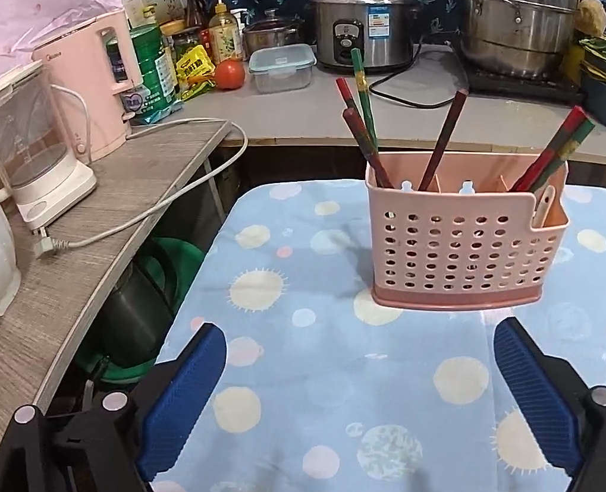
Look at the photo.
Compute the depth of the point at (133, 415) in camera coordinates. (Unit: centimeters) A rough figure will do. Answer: 7 centimeters
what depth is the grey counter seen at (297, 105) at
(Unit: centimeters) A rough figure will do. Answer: 69 centimeters
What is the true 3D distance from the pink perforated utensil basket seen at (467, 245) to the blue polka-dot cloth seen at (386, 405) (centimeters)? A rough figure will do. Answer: 16 centimeters
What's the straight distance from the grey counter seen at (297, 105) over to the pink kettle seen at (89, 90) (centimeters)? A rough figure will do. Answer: 41 centimeters
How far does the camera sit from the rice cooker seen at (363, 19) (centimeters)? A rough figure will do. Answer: 68 centimeters
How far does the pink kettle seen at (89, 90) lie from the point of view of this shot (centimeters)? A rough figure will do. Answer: 52 centimeters
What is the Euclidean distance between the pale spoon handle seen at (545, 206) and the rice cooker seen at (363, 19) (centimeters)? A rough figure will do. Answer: 60 centimeters
